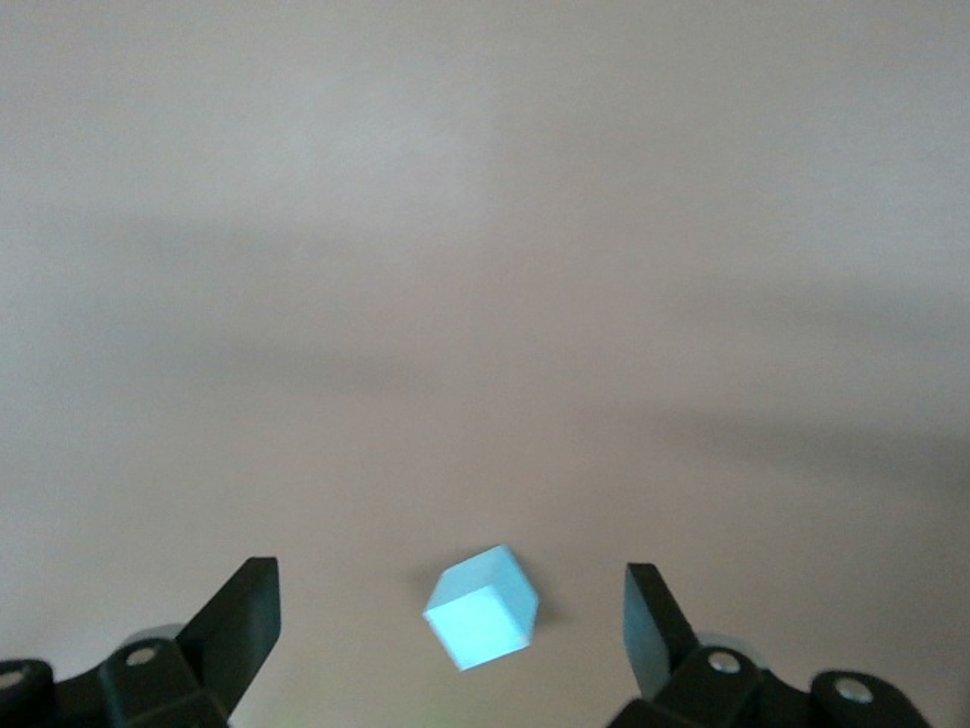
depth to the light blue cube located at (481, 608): 18 inches.
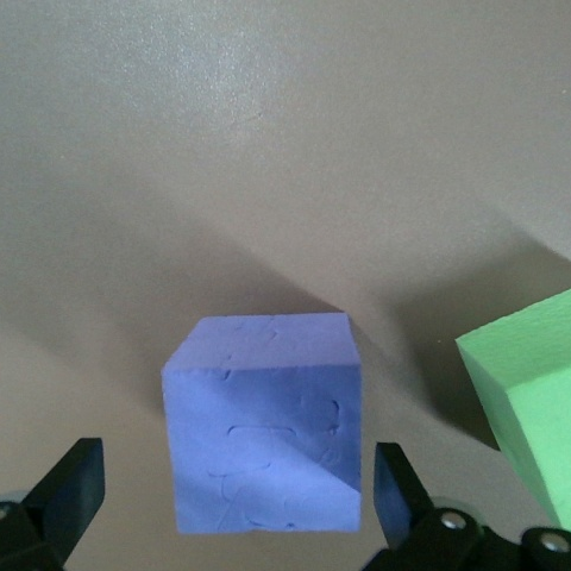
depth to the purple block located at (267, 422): 6 inches.
